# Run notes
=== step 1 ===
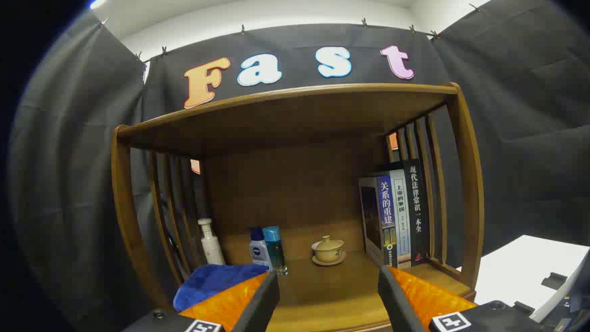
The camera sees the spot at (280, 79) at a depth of 104 centimetres.
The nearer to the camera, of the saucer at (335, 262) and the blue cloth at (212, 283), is the blue cloth.
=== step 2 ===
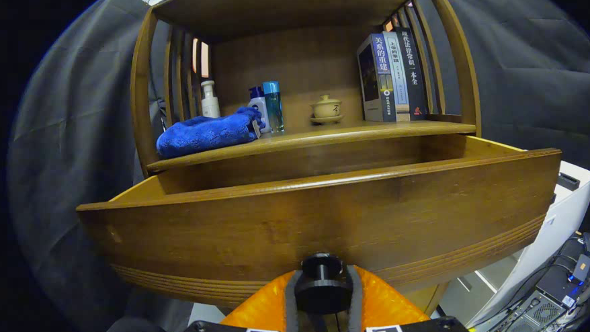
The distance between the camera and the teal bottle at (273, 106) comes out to 55 centimetres.
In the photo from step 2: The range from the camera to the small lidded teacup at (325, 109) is 55 centimetres.
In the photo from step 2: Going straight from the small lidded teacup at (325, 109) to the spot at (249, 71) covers 30 centimetres.
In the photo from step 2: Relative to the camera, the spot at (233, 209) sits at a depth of 13 centimetres.
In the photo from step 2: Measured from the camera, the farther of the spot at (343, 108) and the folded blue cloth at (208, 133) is the spot at (343, 108).
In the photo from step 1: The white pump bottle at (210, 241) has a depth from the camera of 51 centimetres.
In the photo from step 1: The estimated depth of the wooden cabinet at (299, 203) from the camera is 63 centimetres.
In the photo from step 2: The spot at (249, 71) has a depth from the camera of 63 centimetres.
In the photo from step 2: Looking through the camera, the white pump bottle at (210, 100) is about 54 centimetres away.
